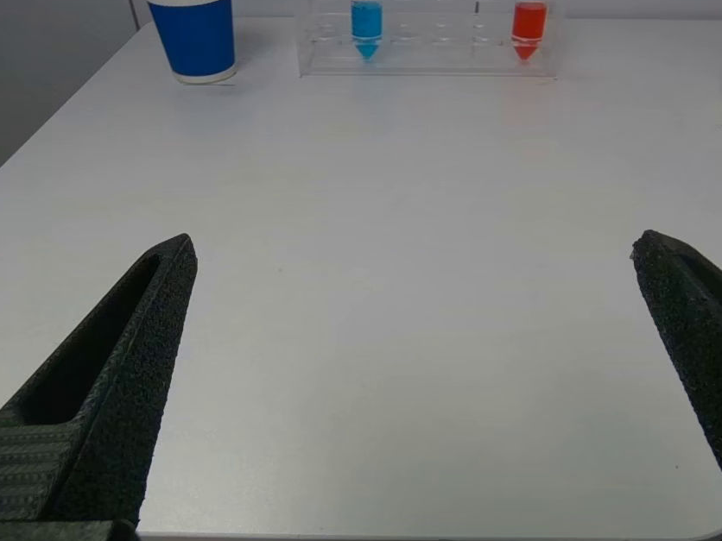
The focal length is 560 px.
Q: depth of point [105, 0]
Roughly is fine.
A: 67 centimeters
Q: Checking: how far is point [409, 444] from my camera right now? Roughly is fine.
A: 23 centimeters
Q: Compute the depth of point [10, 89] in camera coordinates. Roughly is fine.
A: 77 centimeters
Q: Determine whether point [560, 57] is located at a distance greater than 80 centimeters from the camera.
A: No
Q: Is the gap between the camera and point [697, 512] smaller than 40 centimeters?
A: Yes
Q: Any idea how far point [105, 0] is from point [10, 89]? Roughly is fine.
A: 21 centimeters
